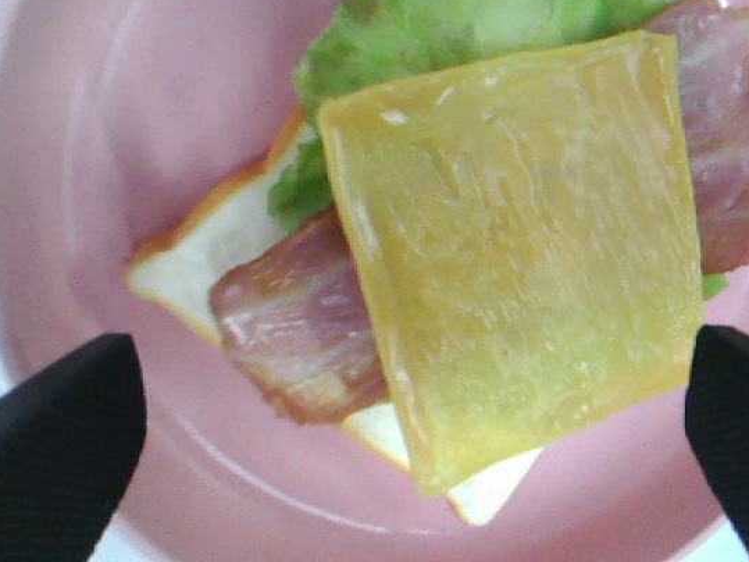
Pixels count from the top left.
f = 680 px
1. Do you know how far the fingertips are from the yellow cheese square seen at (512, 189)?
about 4.0 centimetres
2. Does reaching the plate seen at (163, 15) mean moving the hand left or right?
left
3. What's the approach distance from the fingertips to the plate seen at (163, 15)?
about 5.2 centimetres
